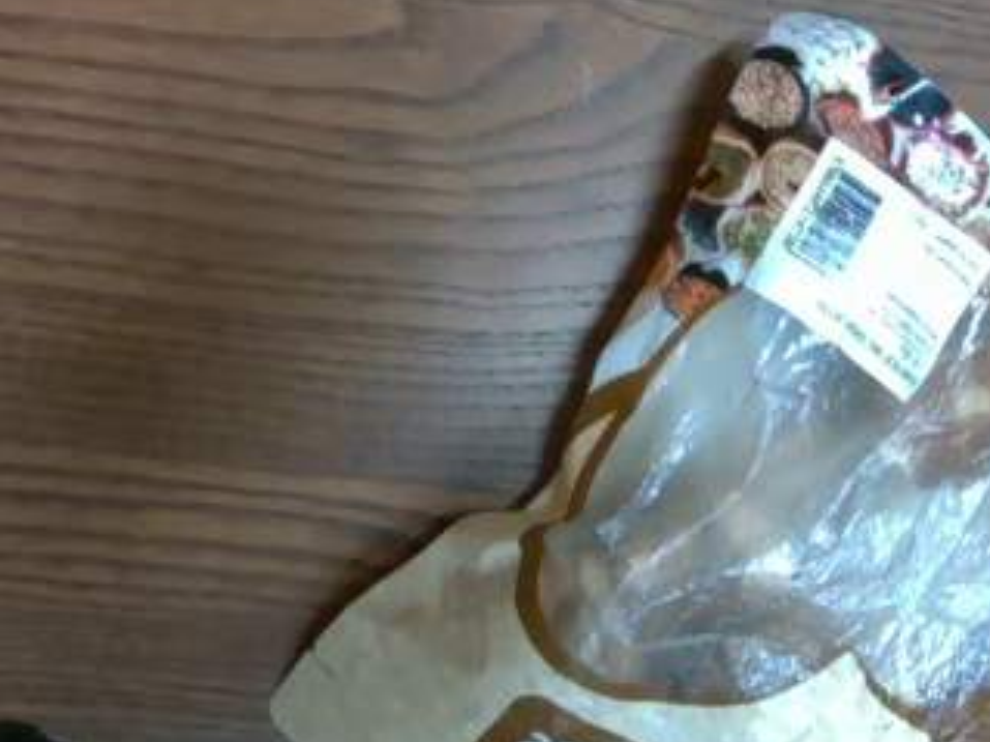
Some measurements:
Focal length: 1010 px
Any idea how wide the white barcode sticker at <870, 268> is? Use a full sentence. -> To grasp the white barcode sticker at <870, 268>, the gripper must open about 46 millimetres.
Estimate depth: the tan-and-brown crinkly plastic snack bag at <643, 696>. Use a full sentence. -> The tan-and-brown crinkly plastic snack bag at <643, 696> has a depth from the camera of 224 millimetres.
